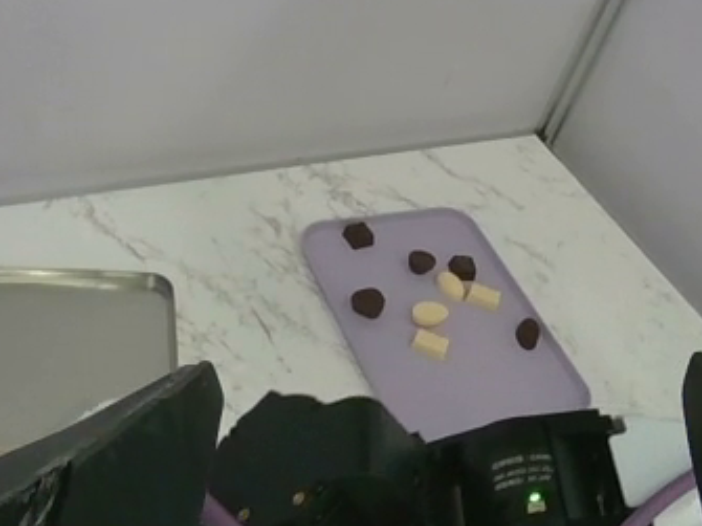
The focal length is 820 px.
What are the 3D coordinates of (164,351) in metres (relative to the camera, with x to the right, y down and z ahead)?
(-0.162, 0.078, 0.749)

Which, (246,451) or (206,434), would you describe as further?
(246,451)

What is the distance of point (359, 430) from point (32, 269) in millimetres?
565

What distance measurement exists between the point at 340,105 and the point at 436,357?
332mm

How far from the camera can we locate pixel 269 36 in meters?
0.850

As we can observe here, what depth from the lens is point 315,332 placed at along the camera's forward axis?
0.804 metres

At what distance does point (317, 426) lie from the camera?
0.999 ft

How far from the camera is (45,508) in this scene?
0.297 feet

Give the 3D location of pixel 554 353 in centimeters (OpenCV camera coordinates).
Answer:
(21.7, 9.6, 85.6)

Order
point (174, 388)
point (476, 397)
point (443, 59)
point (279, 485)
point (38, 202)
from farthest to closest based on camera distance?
1. point (443, 59)
2. point (38, 202)
3. point (476, 397)
4. point (279, 485)
5. point (174, 388)

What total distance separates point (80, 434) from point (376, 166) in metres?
0.913

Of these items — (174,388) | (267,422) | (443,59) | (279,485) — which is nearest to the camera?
(174,388)

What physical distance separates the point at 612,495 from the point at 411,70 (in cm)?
73.5

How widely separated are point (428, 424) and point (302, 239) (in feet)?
0.821

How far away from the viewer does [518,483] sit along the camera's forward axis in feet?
1.071

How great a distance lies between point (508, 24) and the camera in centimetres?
100.0

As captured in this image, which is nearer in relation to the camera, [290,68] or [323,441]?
[323,441]

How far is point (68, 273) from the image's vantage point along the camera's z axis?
0.782 meters

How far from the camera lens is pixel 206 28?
0.810m

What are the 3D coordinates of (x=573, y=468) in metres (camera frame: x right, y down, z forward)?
(0.091, 0.085, 0.328)

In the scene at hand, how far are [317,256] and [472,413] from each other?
23.5cm

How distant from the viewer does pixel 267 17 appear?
2.729ft

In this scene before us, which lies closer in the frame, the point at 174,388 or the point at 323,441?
the point at 174,388
